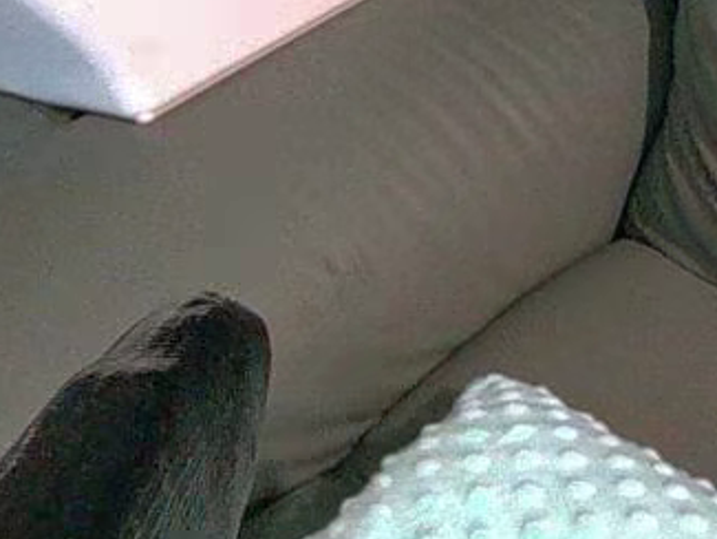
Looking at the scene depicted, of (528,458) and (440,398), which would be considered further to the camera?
(440,398)

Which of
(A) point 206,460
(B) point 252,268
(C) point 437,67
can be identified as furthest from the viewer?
(C) point 437,67

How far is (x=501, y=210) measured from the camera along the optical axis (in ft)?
1.80

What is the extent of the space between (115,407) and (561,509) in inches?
11.42

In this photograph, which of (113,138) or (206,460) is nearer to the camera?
(206,460)

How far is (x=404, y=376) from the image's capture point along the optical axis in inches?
20.84

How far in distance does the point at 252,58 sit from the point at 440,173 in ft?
0.47

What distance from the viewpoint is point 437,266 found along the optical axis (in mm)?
527

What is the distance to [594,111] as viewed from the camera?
1.897 feet

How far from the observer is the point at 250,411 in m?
0.10

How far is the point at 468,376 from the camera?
1.744 ft

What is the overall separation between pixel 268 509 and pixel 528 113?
280mm

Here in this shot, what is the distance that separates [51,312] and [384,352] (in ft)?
0.56

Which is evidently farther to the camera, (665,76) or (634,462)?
(665,76)

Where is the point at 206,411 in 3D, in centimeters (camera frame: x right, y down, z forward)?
(-1.3, 1.3, 8.3)

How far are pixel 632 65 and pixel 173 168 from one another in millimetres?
306

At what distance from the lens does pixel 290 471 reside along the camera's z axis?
1.594ft

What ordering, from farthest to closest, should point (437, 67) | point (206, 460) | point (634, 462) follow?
point (437, 67) > point (634, 462) > point (206, 460)

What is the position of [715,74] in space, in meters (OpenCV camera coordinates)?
(0.216, -0.118, 0.521)

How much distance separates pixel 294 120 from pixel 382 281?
10.8 centimetres

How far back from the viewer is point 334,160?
51.5 centimetres

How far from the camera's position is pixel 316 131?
0.53 m

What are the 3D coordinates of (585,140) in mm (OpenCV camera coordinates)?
(149, -85, 578)
